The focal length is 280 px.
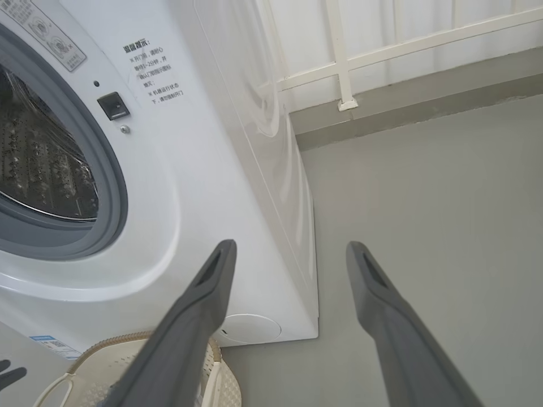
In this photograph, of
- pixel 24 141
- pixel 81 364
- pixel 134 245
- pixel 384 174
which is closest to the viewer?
pixel 134 245

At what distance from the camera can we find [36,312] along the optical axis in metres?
0.472

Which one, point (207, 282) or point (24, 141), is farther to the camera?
point (24, 141)

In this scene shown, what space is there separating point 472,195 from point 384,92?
0.590 m

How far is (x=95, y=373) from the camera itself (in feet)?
1.522

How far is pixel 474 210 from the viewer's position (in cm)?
57.3

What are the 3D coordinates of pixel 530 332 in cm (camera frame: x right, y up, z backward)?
(37.2, -18.6, -37.4)

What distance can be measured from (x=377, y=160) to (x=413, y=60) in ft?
1.596

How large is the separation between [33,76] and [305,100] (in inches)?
37.01

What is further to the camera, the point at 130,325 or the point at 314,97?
the point at 314,97

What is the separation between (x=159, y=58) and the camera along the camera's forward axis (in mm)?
209

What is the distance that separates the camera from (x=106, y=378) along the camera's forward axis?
18.70 inches

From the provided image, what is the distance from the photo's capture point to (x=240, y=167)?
0.868ft

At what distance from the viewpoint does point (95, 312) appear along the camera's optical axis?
1.483 feet

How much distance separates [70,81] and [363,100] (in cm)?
98.0

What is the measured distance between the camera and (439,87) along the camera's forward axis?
931mm

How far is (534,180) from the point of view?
58.0 cm

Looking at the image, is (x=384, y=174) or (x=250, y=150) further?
(x=384, y=174)

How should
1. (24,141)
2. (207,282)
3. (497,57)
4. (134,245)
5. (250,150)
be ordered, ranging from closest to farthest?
(207,282), (250,150), (134,245), (24,141), (497,57)

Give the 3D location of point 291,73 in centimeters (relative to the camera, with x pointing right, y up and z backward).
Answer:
(6.8, 46.0, -98.6)

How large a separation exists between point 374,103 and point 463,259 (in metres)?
0.677

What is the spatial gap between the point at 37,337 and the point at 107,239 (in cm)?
36.7

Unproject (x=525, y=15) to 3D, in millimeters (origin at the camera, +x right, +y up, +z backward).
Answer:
(786, 586, -796)
